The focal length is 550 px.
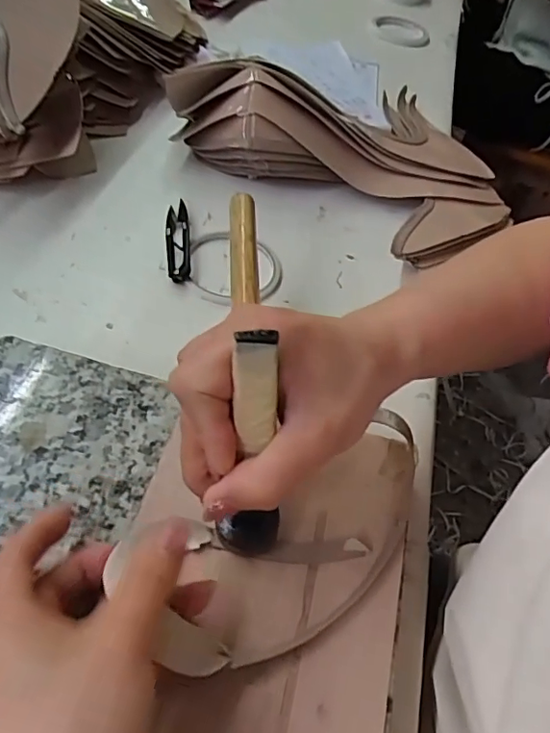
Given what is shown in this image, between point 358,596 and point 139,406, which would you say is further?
point 139,406

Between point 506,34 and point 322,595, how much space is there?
126.5 centimetres

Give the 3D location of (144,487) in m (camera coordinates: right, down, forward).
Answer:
(-0.074, 0.069, 0.311)

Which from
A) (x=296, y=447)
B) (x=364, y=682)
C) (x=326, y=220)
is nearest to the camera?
(x=296, y=447)

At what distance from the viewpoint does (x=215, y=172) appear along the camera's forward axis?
0.548 m

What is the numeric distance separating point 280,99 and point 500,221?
24.9 cm

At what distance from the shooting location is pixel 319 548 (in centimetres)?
30.2

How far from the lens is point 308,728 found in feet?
0.820

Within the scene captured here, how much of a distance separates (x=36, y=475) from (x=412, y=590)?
0.227 m

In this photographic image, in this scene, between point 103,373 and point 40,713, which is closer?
point 40,713

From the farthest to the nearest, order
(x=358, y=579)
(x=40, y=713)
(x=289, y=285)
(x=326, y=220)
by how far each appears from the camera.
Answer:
(x=326, y=220), (x=289, y=285), (x=358, y=579), (x=40, y=713)

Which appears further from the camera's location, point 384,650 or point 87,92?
point 87,92

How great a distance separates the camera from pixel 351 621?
0.927 feet

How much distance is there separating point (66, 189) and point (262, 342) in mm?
376

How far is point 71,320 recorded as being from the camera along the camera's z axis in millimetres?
410

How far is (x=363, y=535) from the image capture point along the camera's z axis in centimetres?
31.0

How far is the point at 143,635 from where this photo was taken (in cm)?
20.2

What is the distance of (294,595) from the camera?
28.6 cm

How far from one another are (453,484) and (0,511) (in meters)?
1.076

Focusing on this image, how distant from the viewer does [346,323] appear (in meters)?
0.254

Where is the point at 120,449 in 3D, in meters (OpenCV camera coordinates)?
(-0.091, 0.049, 0.322)

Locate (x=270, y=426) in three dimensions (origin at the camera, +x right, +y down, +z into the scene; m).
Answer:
(-0.002, 0.025, 0.229)

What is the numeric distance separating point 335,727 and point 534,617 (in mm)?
104
